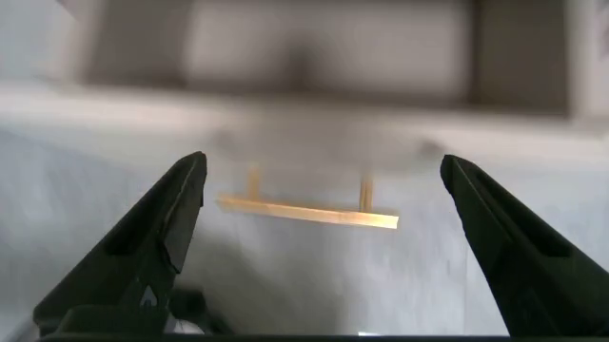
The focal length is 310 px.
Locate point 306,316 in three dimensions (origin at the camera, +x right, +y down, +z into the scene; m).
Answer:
(0.006, 0.308, 0.649)

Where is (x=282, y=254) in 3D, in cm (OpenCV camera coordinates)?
(-4.6, 18.0, 66.5)

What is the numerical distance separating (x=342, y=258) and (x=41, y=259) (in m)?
0.713

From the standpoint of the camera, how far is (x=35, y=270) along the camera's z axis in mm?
732

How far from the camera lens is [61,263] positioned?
728 millimetres

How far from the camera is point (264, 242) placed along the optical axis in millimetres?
673

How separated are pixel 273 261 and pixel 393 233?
25.9 cm

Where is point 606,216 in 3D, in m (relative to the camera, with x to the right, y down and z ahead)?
(0.580, 0.088, 0.591)

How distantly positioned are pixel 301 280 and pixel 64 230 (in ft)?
1.918

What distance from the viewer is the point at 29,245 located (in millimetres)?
746

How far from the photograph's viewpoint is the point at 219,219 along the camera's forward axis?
69.3 cm

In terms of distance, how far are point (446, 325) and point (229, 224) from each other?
487 millimetres

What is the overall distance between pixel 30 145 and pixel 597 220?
1.281 meters

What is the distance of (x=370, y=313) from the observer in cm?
62.3

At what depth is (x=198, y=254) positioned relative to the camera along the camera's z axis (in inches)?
27.08

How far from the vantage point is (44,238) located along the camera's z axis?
743 mm

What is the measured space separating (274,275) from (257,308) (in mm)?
78

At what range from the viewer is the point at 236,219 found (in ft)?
2.245
